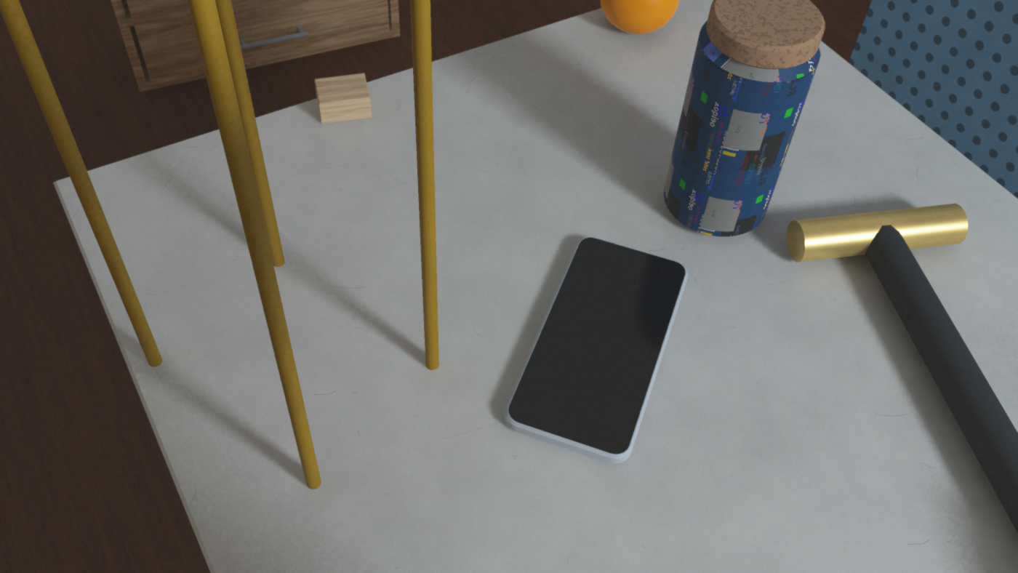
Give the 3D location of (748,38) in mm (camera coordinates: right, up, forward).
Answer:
(128, 133, 520)

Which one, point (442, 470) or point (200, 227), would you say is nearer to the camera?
point (442, 470)

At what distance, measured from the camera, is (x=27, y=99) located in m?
1.928

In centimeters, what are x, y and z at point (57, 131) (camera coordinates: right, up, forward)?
(-19.3, 6.6, 41.6)

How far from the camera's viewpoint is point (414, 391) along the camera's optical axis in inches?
21.51

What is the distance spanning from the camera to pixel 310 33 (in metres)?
2.004

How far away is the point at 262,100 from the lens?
1956mm

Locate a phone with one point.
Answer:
[598, 350]

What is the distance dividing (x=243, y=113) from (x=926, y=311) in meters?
0.401

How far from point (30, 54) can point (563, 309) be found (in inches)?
12.29

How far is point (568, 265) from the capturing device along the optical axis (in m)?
0.600

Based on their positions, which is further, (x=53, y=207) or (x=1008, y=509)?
(x=53, y=207)

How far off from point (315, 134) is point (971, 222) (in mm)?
450

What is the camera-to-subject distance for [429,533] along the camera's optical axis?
492mm

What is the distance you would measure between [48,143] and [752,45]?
1677 millimetres

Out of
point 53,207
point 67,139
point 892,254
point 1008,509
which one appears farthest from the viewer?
point 53,207

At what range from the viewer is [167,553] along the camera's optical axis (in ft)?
4.398

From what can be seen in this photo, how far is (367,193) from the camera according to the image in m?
0.645

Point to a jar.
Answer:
(741, 111)
